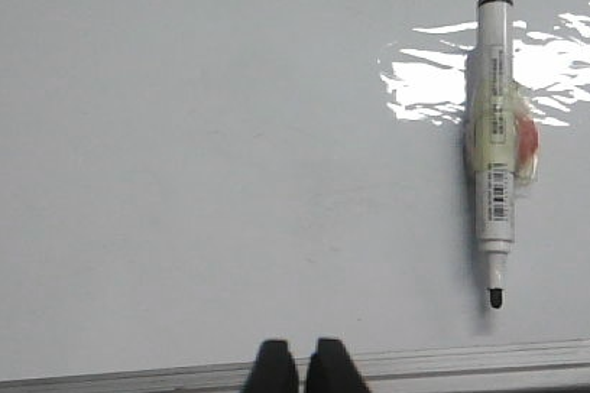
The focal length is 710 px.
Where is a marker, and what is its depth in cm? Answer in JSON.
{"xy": [490, 129], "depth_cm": 29.4}
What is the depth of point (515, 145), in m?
0.296
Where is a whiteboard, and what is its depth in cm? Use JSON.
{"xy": [149, 107], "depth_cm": 33.7}
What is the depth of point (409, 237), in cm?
30.8
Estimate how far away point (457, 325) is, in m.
0.295
